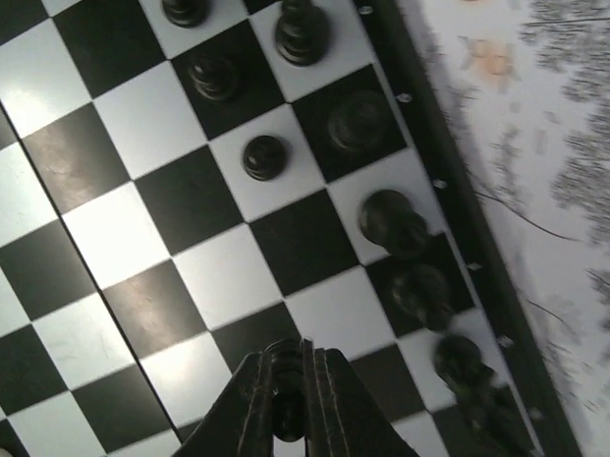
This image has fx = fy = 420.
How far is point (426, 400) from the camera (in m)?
0.159
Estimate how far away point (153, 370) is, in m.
0.165
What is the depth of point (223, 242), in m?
0.155
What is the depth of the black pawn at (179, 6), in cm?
13.7
